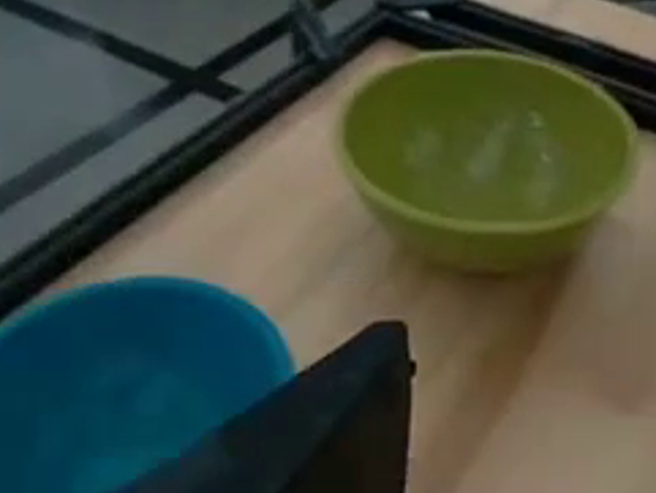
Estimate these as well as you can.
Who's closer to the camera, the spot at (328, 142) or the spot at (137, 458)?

Should be the spot at (137, 458).

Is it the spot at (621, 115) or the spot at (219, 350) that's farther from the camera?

It's the spot at (621, 115).

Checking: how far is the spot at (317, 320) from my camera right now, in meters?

About 0.549 metres from the camera.

